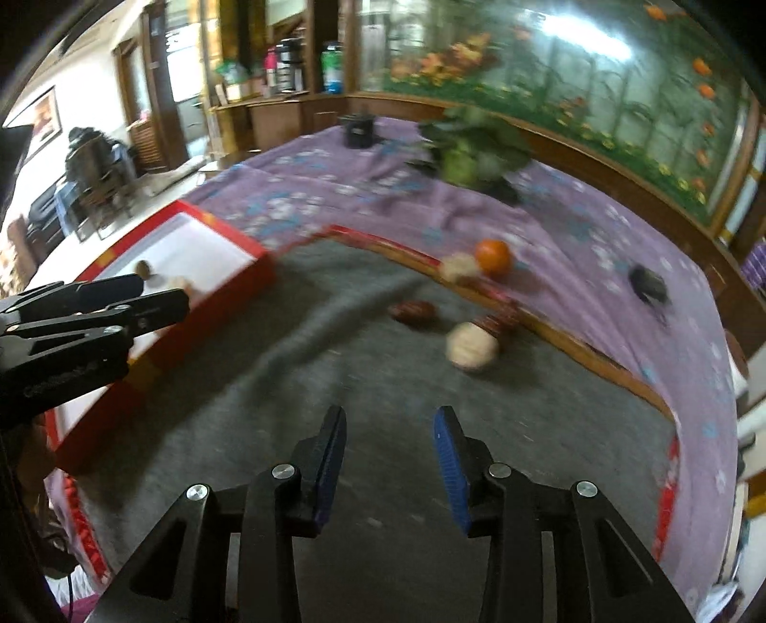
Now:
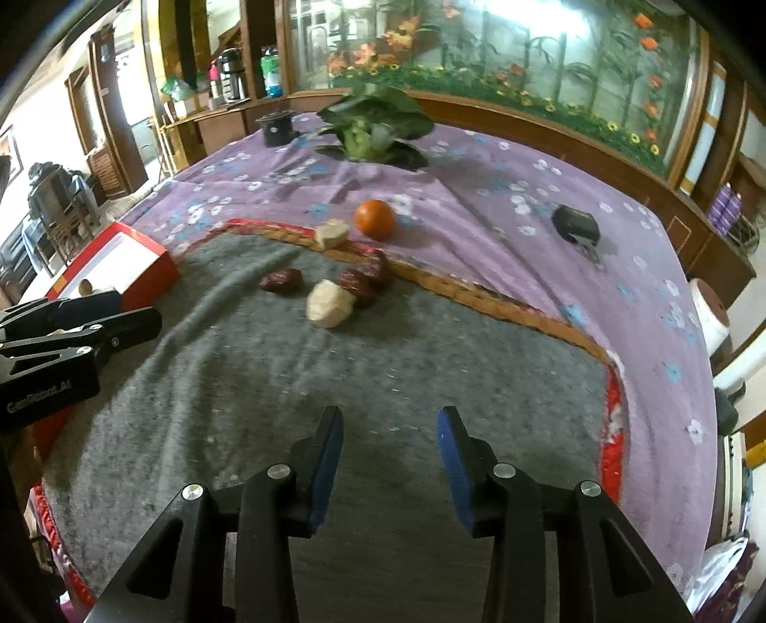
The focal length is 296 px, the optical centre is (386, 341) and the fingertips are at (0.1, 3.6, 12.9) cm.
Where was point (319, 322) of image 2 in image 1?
[463, 366]
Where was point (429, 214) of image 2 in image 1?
[539, 262]
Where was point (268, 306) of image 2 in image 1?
[398, 337]
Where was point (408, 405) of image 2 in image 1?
[535, 451]
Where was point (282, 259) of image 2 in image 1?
[409, 286]
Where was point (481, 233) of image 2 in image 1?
[584, 289]
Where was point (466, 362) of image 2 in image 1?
[578, 414]
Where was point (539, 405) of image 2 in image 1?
[626, 454]
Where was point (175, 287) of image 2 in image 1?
[269, 293]
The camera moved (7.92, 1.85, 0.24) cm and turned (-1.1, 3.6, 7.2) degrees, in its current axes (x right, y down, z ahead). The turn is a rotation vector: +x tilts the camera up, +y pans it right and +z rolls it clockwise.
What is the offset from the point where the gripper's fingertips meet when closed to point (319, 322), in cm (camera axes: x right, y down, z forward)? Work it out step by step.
Same point in image 1: (463, 366)
Lens distortion: small
Without the rotation = (463, 366) rotated by (1.1, -3.6, -7.2) degrees = (446, 351)
Parallax in x = 446 - 319 = 127 px
Pixels from centre = 446 - 386 = 60 px
Depth = (focal length * move right - pixels from centre * move ahead) / parallax = (296 * 7.92 - 60 * 0.24) / 127 = (2344.32 - 14.4) / 127 = 2329.92 / 127 = 18.3 cm
Right of the camera = (x - centre x) * depth / focal length = (319 - 386) * 18.3 / 296 = -4.1 cm
Down from the camera = (y - centre y) * depth / focal length = (322 - 341) * 18.3 / 296 = -1.2 cm
Offset = (right, down, depth) - fingertips = (-4.1, -1.2, 18.3) - (0.1, 3.6, 12.9) = (-4.2, -4.8, 5.4) cm
Is that point where the fingertips would close? no
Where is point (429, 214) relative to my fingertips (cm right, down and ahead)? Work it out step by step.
Same point in image 1: (539, 262)
Lens distortion: too large to triangulate
Estimated depth ~ 25.6 cm
Right of the camera ~ 4.1 cm
Down from the camera ~ -11.7 cm
Offset = (right, down, depth) - fingertips = (4.1, -11.7, 25.6) - (0.1, 3.6, 12.9) = (4.0, -15.3, 12.7) cm
Is that point where the fingertips would close? no
